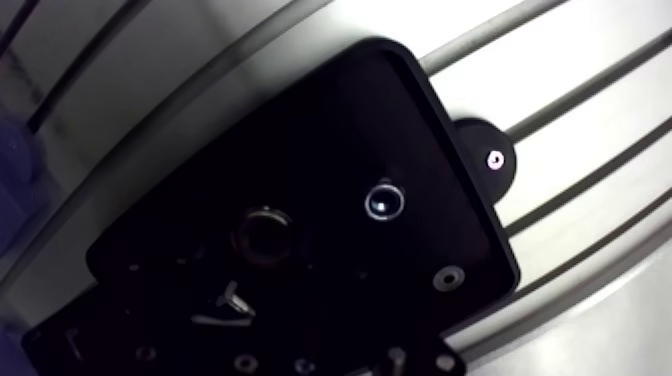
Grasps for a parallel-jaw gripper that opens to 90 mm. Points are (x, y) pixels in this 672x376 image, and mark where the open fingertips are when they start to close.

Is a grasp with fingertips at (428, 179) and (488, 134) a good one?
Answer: Yes

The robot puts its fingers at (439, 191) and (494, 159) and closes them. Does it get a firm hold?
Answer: Yes

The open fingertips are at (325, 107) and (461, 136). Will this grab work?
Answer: No

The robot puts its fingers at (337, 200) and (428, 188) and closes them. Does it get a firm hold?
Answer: Yes

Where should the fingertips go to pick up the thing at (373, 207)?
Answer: [[340, 202], [425, 181]]

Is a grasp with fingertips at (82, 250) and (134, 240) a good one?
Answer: No

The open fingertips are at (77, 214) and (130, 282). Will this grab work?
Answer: Yes

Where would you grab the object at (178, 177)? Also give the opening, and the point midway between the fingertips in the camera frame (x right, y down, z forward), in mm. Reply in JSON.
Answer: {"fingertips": [[80, 219], [134, 270]], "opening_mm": 43, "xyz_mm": [-127, 27, 189]}

